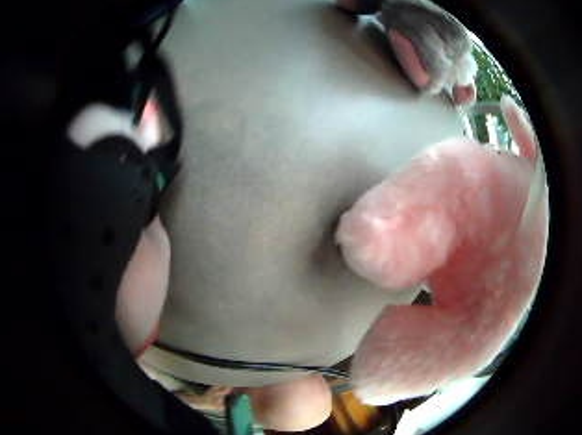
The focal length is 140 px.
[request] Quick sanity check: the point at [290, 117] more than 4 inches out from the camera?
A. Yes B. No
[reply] B.
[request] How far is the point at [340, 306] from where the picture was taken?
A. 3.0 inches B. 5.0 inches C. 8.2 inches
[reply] A.
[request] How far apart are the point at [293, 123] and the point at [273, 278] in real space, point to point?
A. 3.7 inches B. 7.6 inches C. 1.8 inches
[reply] A.
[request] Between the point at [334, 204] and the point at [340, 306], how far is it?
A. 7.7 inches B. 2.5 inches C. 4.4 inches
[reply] B.
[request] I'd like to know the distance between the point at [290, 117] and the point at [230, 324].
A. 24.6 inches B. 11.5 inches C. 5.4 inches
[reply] C.
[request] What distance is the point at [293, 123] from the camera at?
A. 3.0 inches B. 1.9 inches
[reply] A.
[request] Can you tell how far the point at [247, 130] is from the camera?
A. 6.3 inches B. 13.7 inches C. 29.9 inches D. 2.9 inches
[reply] D.
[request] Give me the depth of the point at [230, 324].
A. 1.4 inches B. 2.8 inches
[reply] B.
